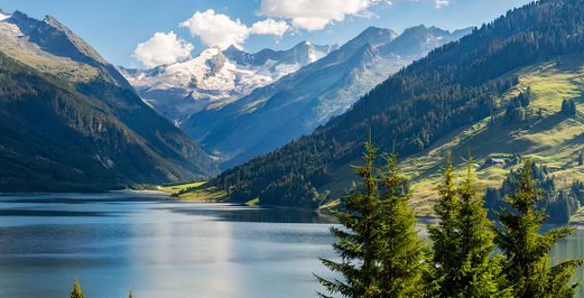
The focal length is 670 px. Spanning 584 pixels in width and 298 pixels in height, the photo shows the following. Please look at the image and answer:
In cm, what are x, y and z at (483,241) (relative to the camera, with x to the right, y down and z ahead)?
(693, 338, 2524)

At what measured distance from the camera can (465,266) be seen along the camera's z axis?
2474 centimetres

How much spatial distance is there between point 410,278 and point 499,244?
660cm

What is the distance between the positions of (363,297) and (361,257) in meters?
1.30

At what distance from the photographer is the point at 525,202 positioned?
2777 cm

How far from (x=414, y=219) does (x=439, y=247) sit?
289 cm

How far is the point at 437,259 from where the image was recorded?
2578 centimetres

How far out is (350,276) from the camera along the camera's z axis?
2240cm

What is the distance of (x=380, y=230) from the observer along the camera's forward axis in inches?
872

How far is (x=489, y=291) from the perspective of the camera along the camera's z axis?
24743 mm

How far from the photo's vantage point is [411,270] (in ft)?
73.1

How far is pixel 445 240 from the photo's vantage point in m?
25.9

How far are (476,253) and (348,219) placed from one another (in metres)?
5.50

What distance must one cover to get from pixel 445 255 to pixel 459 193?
2.81m

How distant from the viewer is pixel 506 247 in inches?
1076

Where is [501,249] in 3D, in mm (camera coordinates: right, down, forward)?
(8335, 4029, 27815)

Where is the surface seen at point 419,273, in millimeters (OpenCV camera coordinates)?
(4161, 4123, 22579)
